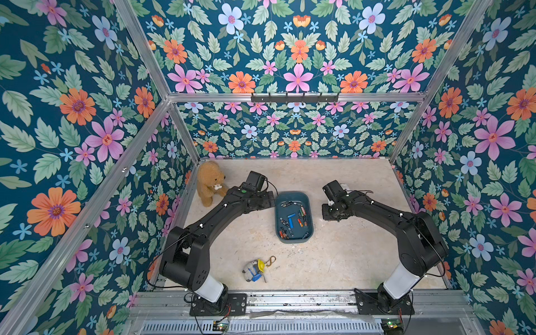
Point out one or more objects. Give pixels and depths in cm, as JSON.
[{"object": "keychain toy with yellow cap", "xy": [253, 271], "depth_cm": 78.7}]
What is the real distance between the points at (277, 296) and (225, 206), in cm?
45.6
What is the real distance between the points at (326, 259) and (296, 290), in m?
0.17
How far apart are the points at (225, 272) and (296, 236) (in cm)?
32.9
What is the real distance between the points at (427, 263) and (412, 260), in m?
0.03
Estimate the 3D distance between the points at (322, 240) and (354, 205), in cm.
34.3
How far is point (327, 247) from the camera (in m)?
0.90
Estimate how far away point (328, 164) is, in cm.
120.8
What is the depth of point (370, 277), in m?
0.82
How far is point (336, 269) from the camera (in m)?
0.84
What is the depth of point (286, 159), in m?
1.26
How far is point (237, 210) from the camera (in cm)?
59.2
